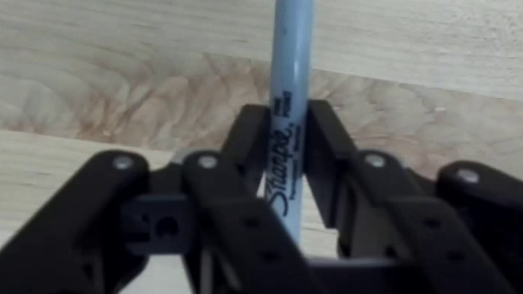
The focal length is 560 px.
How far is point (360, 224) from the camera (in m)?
0.121
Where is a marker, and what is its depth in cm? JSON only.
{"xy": [292, 28], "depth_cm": 16.0}
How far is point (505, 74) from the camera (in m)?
0.230
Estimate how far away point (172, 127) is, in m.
0.222
